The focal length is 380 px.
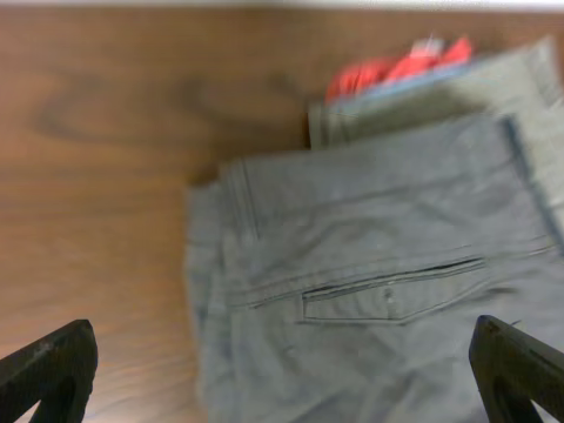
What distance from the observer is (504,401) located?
0.083 meters

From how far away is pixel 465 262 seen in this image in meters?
0.275

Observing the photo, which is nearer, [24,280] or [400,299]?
[24,280]

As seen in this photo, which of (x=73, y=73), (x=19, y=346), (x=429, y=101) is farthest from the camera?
(x=429, y=101)

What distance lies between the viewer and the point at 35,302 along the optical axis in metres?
0.230

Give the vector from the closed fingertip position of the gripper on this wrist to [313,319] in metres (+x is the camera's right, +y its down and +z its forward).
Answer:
(0.022, 0.038, 0.163)

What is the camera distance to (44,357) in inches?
2.97

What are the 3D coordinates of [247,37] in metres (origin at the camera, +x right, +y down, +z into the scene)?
(-0.027, -0.134, 0.291)

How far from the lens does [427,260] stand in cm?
26.9

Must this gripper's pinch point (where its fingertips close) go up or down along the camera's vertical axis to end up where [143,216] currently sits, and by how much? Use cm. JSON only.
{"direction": "up", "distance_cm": 3.1}

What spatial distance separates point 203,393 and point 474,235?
0.217 metres

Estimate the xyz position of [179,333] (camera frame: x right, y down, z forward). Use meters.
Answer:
(-0.068, 0.080, 0.251)

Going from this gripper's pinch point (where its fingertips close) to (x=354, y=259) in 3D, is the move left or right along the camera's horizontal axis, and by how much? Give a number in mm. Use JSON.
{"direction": "right", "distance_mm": 50}

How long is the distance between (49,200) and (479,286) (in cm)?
30.0

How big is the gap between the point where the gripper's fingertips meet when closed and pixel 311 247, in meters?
0.166

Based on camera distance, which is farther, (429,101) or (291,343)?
(429,101)

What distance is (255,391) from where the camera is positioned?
10.13 inches

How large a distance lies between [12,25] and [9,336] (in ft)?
0.650

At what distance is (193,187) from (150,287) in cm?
7.3

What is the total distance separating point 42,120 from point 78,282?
107 mm

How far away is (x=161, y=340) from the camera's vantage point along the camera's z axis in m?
0.247

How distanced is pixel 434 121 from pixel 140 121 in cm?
23.2

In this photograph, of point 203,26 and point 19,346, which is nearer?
point 19,346

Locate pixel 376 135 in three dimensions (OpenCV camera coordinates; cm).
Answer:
(7.5, -6.0, 30.4)

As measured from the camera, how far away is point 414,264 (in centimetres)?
26.7

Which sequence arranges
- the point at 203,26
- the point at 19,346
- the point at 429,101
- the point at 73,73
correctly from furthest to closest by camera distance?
the point at 429,101
the point at 203,26
the point at 73,73
the point at 19,346

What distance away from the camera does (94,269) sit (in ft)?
0.792
